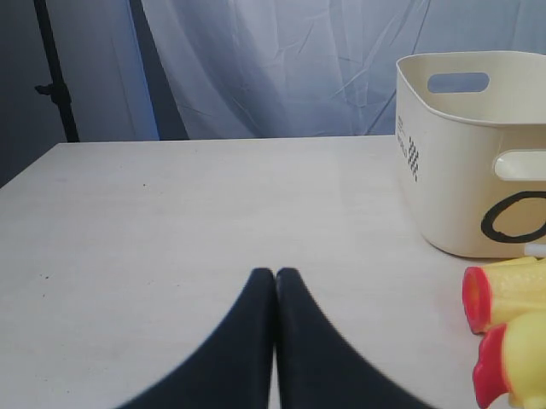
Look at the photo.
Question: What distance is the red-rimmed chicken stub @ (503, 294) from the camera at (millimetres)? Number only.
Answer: 315

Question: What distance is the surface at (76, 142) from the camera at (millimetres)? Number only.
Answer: 768

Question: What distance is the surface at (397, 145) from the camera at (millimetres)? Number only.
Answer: 528

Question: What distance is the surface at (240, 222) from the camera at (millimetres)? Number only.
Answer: 502

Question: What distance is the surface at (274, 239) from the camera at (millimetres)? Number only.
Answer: 468

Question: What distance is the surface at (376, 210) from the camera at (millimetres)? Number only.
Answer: 510

